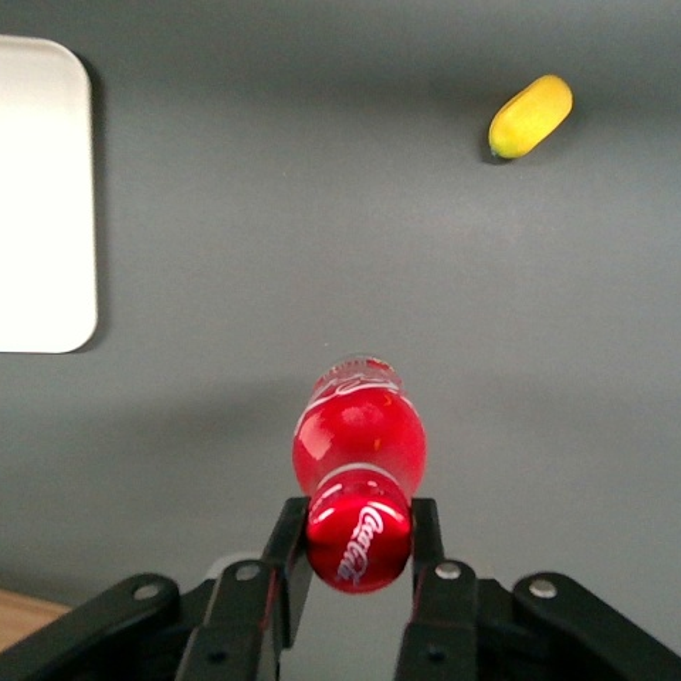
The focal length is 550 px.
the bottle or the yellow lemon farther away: the yellow lemon
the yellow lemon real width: 44mm
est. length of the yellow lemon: 84mm
